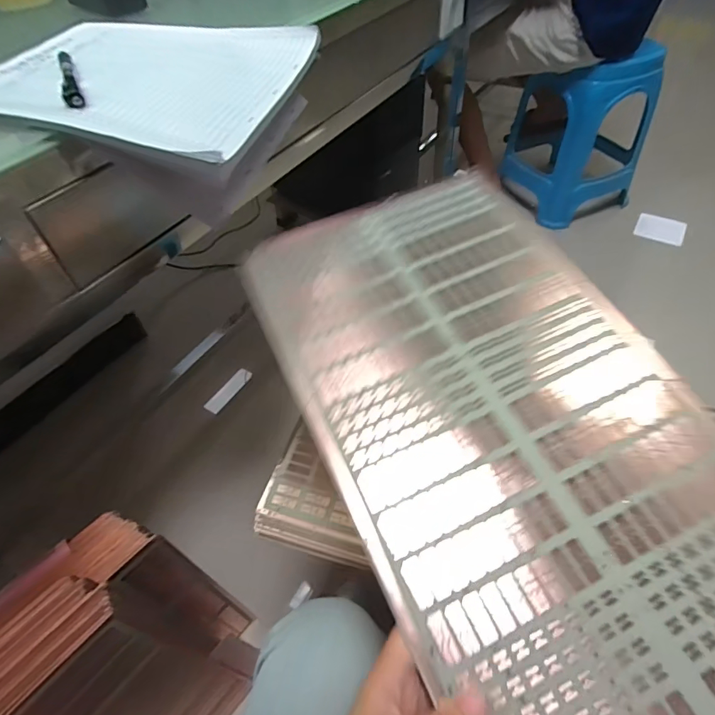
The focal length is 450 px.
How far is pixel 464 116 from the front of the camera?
1315 mm

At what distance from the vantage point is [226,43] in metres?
0.441

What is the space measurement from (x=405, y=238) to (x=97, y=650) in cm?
46.7

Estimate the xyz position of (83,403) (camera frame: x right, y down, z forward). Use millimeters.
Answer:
(-701, 118, 1145)

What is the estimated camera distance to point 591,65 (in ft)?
3.711

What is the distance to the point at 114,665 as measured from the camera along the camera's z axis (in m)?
0.430

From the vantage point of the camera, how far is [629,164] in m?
1.396

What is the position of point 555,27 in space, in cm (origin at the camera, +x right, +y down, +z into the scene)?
(48.2, -80.5, 108.9)

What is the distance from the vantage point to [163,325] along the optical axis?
1.384 metres

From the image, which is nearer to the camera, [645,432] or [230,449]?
[645,432]

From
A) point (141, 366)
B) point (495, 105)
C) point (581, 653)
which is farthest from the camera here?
point (495, 105)

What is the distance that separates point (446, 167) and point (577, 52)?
0.453 m

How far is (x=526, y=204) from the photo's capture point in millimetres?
1485

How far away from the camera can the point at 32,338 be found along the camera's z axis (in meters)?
0.396

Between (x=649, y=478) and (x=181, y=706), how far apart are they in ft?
2.106

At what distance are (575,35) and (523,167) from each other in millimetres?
376

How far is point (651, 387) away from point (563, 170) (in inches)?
47.95

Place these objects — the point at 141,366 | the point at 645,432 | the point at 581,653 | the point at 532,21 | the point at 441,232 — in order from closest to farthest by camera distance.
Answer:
1. the point at 581,653
2. the point at 645,432
3. the point at 441,232
4. the point at 532,21
5. the point at 141,366

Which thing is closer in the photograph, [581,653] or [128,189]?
[581,653]

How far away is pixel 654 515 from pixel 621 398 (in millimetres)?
80

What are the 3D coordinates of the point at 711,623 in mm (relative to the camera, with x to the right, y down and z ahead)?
(192, 144, 243)

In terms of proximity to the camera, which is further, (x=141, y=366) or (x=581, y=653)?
(x=141, y=366)

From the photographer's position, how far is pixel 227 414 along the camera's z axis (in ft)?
3.786
